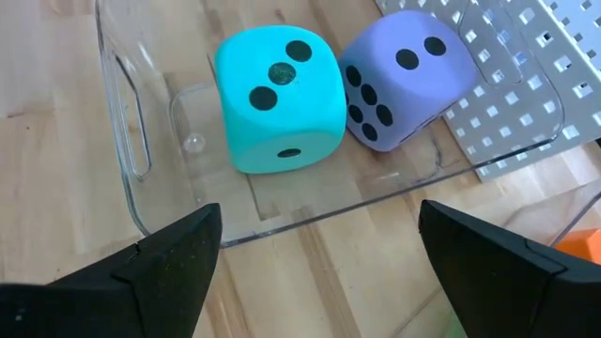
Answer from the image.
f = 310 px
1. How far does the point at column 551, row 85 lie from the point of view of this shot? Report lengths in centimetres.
It's about 20.2 cm away.
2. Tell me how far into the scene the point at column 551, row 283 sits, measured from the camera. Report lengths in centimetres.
Somewhere near 5.8 cm.
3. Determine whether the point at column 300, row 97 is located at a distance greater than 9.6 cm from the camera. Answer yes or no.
yes
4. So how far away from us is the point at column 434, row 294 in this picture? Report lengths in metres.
Around 0.246 m.
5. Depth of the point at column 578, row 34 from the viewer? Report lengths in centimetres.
It's 29.3 cm away.
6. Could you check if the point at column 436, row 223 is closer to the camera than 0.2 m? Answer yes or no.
yes
